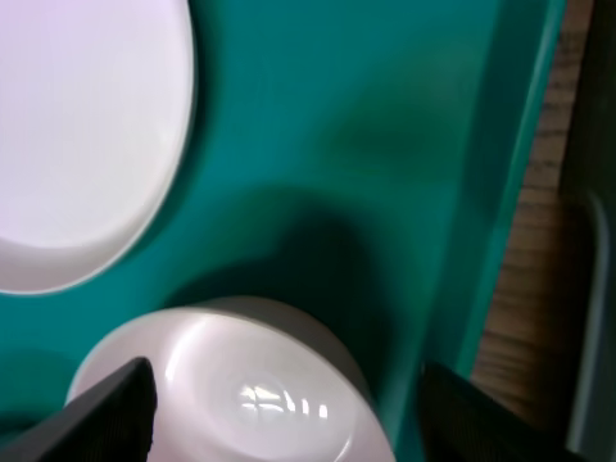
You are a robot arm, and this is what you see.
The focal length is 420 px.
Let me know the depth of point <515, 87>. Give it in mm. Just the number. 138
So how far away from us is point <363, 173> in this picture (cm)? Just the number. 15.8
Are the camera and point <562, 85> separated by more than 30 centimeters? no
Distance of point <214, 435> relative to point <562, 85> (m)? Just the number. 0.187
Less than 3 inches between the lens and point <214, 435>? no
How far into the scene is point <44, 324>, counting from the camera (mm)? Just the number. 203
